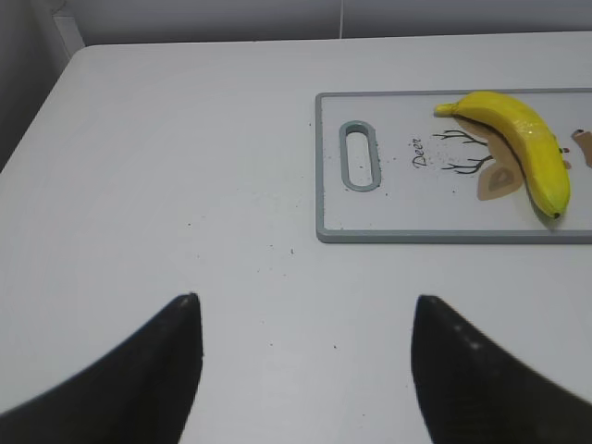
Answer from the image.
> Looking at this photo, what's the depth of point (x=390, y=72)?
Approximately 0.599 m.
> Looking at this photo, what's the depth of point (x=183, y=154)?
Approximately 0.510 m.
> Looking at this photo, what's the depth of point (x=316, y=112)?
Approximately 0.547 m.
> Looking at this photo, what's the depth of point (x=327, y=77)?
Approximately 0.597 m.
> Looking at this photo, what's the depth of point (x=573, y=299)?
Approximately 0.378 m.
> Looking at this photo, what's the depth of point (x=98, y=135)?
Approximately 0.535 m.
